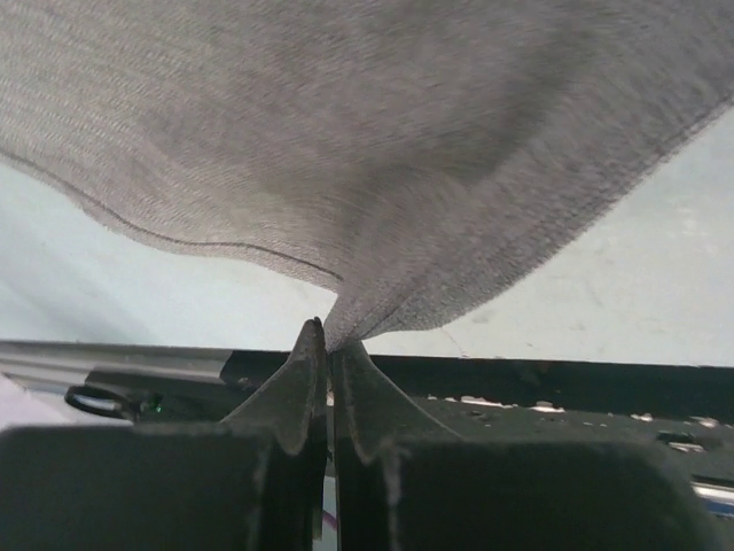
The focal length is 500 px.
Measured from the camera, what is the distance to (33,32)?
0.438ft

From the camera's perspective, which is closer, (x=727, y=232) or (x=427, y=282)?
(x=727, y=232)

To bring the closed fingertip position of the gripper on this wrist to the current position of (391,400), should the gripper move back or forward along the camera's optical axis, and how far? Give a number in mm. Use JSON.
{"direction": "back", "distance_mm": 60}

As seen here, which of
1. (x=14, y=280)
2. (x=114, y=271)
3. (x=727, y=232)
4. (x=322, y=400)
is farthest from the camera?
(x=14, y=280)

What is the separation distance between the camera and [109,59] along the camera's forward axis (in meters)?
0.13

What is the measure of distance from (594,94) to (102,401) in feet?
1.10

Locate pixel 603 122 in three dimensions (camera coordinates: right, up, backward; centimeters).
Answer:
(4.6, 3.0, -9.9)

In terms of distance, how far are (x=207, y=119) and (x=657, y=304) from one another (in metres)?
0.13

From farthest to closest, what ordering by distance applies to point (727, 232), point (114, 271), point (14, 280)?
point (14, 280) > point (114, 271) > point (727, 232)

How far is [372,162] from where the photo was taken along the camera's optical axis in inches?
4.97

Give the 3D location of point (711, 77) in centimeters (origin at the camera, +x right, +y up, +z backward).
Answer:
(6.0, 3.5, -9.0)

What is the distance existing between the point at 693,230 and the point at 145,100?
14.6 centimetres

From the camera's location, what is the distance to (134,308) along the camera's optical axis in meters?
0.25

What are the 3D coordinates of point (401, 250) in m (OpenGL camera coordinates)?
(0.009, 0.007, -0.137)

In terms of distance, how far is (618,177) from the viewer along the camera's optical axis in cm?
10.5

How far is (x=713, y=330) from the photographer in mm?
137

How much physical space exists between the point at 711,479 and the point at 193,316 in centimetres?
22.3

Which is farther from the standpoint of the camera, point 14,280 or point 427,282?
point 14,280

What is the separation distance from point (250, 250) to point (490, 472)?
0.492 feet

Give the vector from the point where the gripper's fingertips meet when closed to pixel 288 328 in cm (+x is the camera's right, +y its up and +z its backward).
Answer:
(-2.3, -0.6, -6.4)

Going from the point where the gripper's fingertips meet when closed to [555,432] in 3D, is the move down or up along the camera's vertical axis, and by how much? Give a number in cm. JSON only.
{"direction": "down", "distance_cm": 4.5}

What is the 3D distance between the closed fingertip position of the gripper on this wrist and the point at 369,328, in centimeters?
1.2

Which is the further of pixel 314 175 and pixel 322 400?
pixel 314 175

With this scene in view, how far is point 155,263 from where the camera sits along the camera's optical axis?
0.21 meters

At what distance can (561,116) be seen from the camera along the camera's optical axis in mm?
102

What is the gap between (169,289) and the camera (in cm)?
22.3

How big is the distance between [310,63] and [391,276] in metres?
0.06
